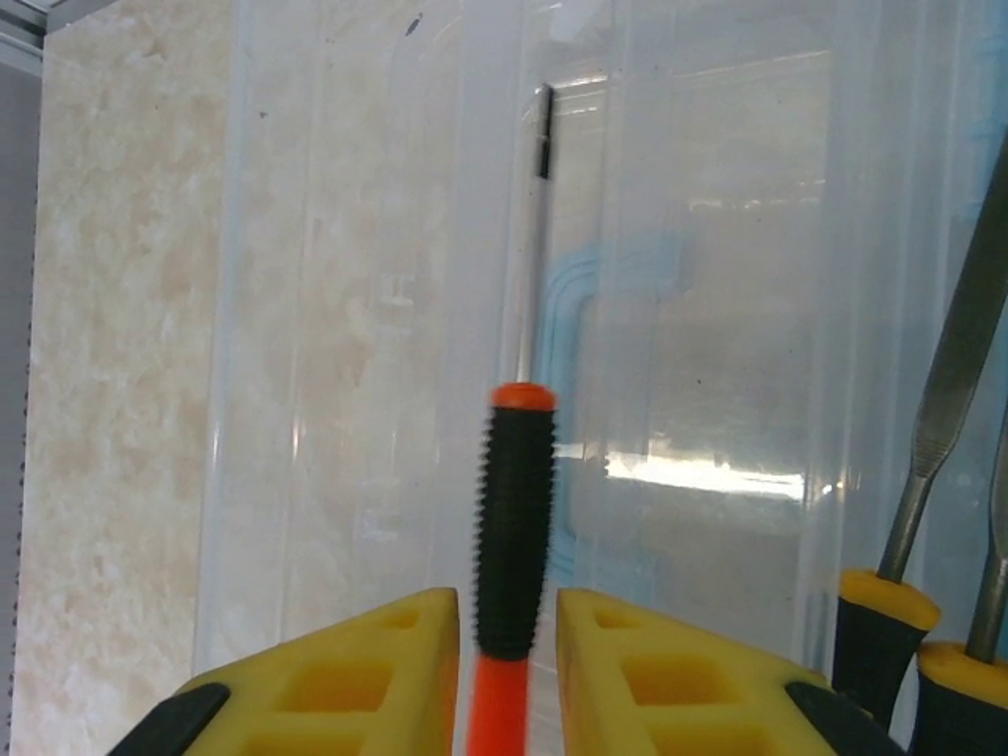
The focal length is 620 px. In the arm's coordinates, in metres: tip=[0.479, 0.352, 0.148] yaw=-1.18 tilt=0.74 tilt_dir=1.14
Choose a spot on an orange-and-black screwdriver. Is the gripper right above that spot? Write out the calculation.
Orange-and-black screwdriver: pixel (515, 522)
Where the gripper would land: (558, 592)
Gap right in the picture: about -0.006 m
Gap up in the picture: about 0.012 m
Picture right, in the arm's axes = (cos(yaw), sin(yaw)) = (cos(-1.18), sin(-1.18)) = (0.381, -0.925)
Picture up, in the arm's axes = (-sin(yaw), cos(yaw)) = (0.925, 0.381)
Move = gap right * picture right + gap up * picture up = -0.006 * (0.381, -0.925) + 0.012 * (0.925, 0.381) = (0.009, 0.010) m
New position = tip + move = (0.479, 0.352) + (0.009, 0.010) = (0.488, 0.362) m
Length of the move = sqrt(0.009^2 + 0.010^2) = 0.013 m
Lined up (within 0.02 m)? 0.013 < 0.02, so yes
